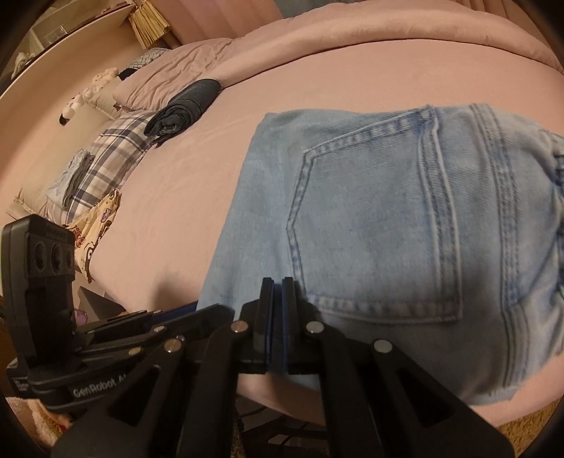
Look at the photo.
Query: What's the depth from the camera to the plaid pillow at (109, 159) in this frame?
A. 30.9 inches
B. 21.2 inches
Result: B
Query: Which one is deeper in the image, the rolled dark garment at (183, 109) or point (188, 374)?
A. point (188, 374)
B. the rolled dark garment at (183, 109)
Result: B
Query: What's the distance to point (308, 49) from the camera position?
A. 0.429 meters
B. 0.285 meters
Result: A
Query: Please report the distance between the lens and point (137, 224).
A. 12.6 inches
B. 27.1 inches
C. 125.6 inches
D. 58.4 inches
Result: A
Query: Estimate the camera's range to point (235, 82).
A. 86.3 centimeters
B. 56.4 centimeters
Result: B
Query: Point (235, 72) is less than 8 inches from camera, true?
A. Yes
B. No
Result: B
